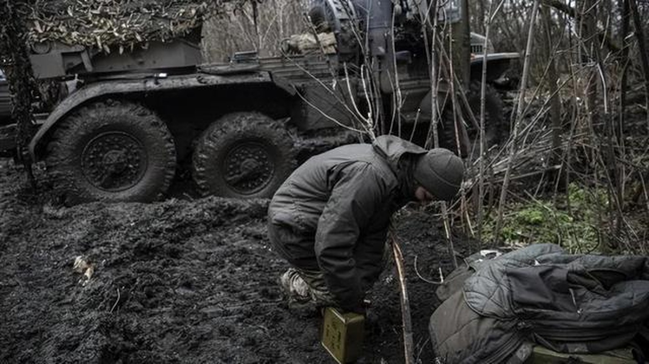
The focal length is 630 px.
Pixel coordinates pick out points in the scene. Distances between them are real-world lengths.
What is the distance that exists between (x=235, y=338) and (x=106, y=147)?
351 cm

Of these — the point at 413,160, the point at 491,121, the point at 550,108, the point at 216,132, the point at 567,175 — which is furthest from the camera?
the point at 491,121

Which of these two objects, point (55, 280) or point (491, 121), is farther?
point (491, 121)

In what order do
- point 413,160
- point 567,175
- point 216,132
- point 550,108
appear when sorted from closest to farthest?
point 413,160, point 567,175, point 550,108, point 216,132

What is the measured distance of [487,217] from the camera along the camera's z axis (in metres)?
5.21

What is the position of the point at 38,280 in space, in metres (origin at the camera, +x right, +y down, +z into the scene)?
(-2.15, 0.75, 4.71)

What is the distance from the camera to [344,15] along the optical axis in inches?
289

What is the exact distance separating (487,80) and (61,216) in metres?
6.05

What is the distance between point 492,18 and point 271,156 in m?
3.52

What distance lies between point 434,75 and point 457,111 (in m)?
0.41

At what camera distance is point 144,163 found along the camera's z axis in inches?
260

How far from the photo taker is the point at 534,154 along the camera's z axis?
5754mm

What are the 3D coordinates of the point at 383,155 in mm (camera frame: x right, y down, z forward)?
(320, -143, 3369)

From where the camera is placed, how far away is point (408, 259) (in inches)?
196

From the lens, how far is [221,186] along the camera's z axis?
22.6ft

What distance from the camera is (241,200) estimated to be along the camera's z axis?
21.2 feet

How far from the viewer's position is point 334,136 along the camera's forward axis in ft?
24.3

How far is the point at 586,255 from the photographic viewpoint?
3236 millimetres

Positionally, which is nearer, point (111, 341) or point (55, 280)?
point (111, 341)

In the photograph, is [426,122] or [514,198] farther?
[426,122]

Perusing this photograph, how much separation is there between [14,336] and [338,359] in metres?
1.98

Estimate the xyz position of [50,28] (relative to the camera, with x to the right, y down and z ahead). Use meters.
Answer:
(-2.76, -1.54, 6.29)

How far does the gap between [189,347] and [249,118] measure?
3568 millimetres
